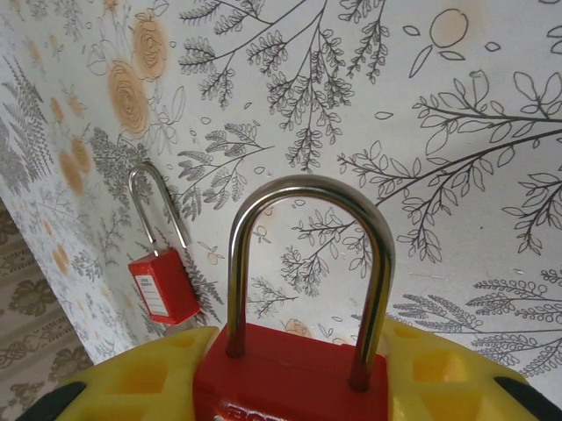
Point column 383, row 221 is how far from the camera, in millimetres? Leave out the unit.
61
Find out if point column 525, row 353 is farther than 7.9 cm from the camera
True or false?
true
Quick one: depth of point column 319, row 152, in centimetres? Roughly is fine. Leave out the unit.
13
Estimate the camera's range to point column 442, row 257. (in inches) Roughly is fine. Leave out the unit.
4
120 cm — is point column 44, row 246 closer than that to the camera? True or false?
true
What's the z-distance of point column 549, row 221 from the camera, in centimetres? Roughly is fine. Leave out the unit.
9
